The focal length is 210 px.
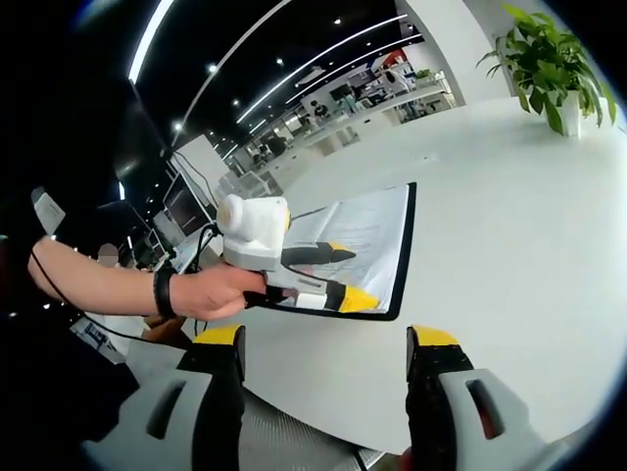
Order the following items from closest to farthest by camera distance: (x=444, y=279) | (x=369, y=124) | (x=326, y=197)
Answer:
(x=444, y=279)
(x=326, y=197)
(x=369, y=124)

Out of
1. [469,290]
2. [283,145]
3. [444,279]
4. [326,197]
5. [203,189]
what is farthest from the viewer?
[283,145]

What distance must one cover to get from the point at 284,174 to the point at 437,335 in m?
3.075

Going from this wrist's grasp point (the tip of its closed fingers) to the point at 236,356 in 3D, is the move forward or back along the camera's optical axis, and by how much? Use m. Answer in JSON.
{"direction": "back", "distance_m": 0.023}

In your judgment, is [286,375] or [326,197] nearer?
[286,375]

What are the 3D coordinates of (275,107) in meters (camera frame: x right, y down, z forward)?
(-1.189, -3.469, 4.525)

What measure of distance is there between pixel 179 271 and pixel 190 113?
3989 millimetres

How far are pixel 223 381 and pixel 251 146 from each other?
5.526 meters

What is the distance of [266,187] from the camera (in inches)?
128.38

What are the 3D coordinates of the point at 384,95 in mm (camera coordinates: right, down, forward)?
(1429, -3264, 3692)

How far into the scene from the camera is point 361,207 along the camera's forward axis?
1.454ft

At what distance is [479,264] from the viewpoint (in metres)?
0.195

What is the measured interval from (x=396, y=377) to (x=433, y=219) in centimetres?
24.4

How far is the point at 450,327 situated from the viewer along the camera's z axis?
169mm

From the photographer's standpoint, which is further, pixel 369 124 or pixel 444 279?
pixel 369 124

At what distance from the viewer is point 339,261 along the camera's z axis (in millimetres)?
343

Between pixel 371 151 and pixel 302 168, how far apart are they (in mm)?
2105

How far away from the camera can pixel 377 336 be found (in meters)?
0.213

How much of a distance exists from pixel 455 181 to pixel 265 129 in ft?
17.715

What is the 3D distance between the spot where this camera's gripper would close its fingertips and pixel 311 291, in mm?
93

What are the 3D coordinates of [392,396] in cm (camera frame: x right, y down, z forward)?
(6.8, 15.0, 14.8)

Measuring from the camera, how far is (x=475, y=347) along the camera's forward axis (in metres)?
0.135

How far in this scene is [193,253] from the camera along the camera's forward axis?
60.2cm

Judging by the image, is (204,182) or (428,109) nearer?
(428,109)

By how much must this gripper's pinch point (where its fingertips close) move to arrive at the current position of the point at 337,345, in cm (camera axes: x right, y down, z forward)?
(1.6, 6.8, 10.6)

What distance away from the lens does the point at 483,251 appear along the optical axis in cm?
20.3

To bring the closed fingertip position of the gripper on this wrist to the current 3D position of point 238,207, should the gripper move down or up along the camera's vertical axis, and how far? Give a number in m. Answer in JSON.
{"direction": "up", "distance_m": 0.092}
